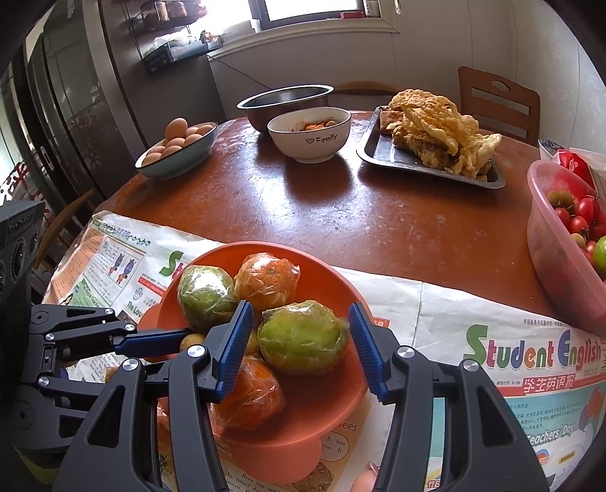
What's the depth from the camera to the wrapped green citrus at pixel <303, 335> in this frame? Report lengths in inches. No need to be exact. That's 4 in.
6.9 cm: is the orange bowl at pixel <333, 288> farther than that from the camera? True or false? True
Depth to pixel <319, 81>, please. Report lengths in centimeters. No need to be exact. 86 cm or so.
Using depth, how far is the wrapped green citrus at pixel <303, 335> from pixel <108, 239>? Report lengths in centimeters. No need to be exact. Roughly 35 cm in a straight line.
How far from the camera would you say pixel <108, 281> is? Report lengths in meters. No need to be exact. The camera is 0.22 m from pixel <108, 281>.
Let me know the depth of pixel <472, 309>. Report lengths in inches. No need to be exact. I'd estimate 5 in.
